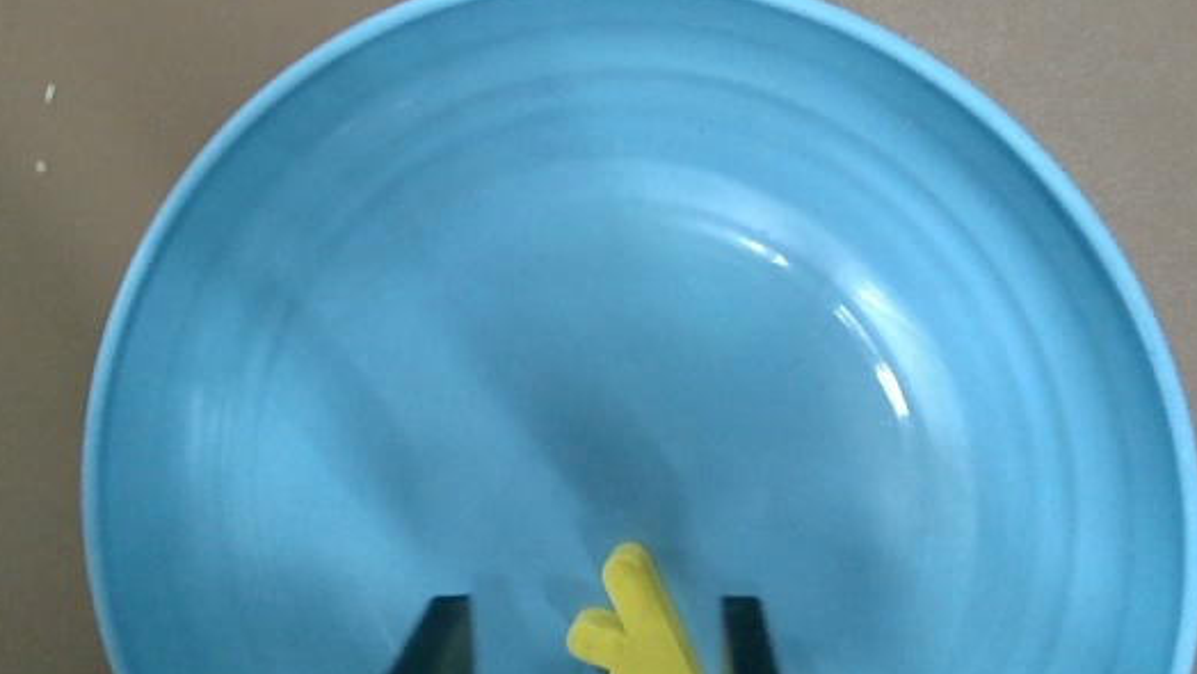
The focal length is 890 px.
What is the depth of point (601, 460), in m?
0.172
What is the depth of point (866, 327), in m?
0.162
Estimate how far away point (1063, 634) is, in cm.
15.5
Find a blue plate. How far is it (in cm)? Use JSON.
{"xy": [583, 259], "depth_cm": 16.9}
